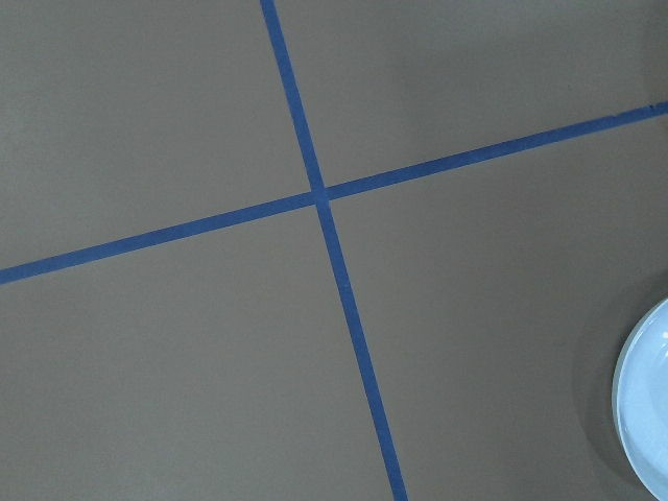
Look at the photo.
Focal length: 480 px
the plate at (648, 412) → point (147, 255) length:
0.408 metres
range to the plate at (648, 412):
0.378 metres
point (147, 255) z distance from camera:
0.368 metres
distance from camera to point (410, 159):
0.383 metres
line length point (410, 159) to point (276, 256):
0.131 metres
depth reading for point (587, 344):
0.388 metres
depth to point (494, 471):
0.383 metres
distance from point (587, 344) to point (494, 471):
0.125 metres
